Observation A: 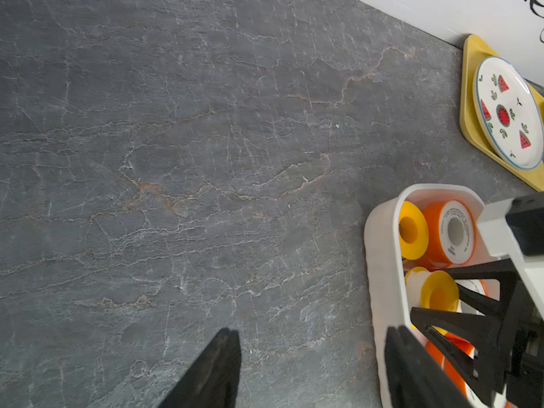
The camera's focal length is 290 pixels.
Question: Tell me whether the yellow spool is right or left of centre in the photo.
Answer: right

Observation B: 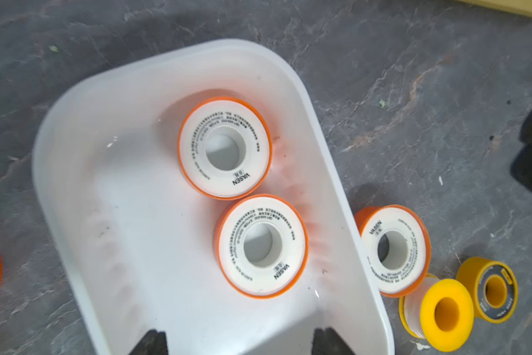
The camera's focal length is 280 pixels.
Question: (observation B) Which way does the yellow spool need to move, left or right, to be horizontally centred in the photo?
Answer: left

